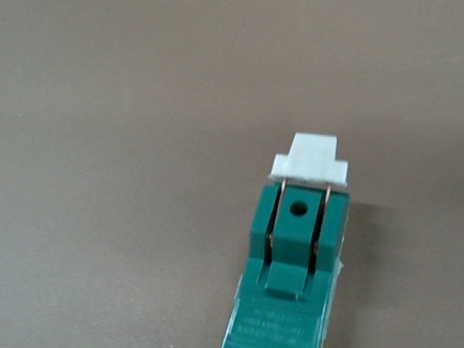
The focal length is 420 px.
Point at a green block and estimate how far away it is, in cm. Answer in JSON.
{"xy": [284, 309], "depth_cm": 19.4}
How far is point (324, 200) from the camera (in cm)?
20.4
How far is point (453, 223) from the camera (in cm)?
23.8
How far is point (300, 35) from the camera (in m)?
0.326
